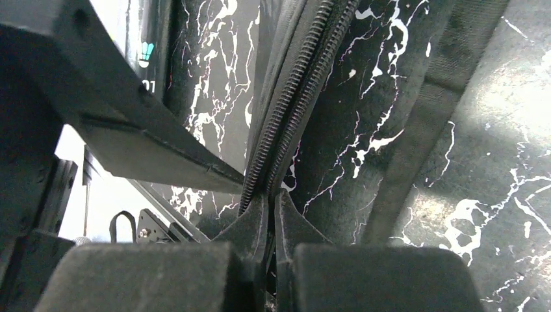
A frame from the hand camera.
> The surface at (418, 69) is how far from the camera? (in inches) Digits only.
8.3
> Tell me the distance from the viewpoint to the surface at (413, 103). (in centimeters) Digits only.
21.6
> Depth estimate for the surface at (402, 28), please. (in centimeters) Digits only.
21.5
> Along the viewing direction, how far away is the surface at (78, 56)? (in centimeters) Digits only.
7.4
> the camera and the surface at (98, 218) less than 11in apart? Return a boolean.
False
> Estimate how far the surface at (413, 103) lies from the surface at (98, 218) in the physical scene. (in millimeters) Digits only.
641
